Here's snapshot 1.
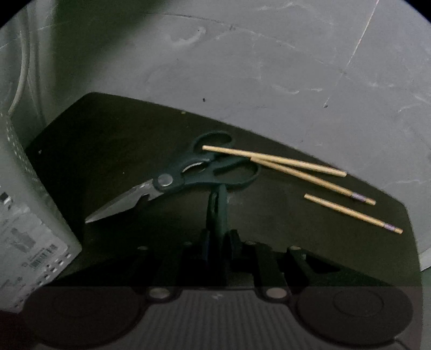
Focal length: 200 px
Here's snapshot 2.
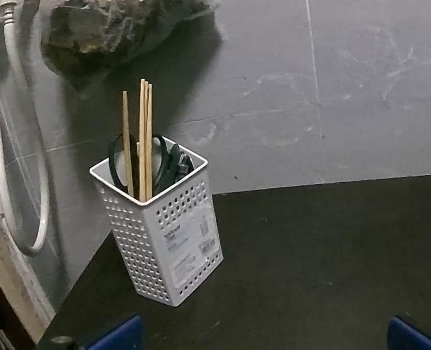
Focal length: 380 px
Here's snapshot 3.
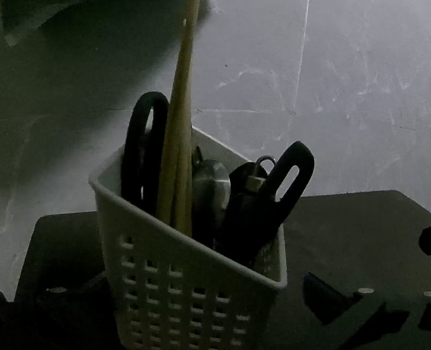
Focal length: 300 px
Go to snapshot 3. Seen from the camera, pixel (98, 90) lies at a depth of 34.3 cm.
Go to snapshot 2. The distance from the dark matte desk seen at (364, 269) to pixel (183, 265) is 21.8 cm.
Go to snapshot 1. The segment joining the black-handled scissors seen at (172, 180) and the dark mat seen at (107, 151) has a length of 9.4 cm.
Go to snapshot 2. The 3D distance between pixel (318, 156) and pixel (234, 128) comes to 15.6 cm.
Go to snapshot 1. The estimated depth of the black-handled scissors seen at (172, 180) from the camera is 18.9 cm.
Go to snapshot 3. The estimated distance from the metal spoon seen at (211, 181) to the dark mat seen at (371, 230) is 36.7 cm.
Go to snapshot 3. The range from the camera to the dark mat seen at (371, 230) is 42.7 cm.
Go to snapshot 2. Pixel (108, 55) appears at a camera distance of 50.3 cm.
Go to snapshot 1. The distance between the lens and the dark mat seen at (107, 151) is 20.6 cm.
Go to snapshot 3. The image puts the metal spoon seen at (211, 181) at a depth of 16.8 cm.
